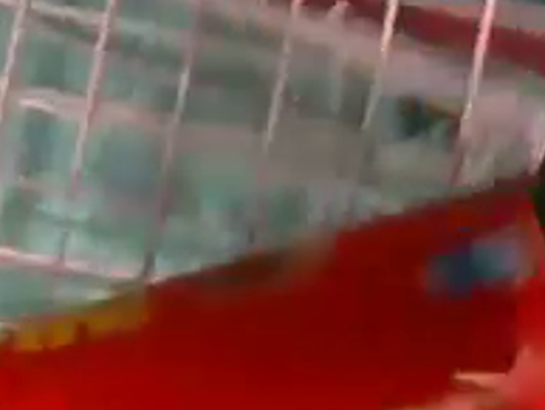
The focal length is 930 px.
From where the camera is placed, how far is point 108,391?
18.6 centimetres

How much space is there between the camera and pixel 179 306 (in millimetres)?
194

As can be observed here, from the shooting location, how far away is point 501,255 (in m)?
0.188

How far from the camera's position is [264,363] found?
0.185 m

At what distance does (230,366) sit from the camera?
18.5 centimetres

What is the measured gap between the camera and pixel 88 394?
187 millimetres

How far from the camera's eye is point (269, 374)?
0.184 metres

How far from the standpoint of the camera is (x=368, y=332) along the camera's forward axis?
0.608 feet

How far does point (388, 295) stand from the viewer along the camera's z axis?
188 mm
